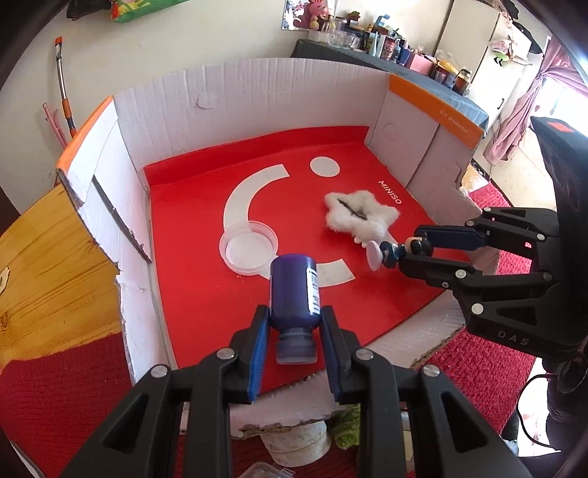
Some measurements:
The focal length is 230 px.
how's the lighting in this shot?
it's bright, with light coming in from the window side at the right.

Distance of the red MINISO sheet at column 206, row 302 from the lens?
139 mm.

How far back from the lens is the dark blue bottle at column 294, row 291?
110 mm.

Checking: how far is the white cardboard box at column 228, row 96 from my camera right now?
152 mm.

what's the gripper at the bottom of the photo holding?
a small dark blue bottle

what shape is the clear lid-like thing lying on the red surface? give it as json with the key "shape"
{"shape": "round"}

